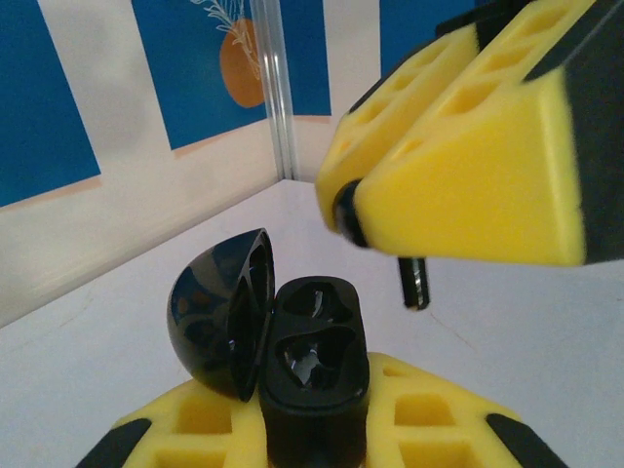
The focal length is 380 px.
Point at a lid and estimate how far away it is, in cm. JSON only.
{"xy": [216, 310], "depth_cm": 7.2}
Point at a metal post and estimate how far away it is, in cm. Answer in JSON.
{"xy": [275, 88], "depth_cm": 80.0}
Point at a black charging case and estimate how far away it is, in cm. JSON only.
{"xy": [314, 364], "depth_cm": 8.1}
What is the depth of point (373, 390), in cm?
7.4
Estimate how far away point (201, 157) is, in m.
0.698
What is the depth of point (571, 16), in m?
0.068
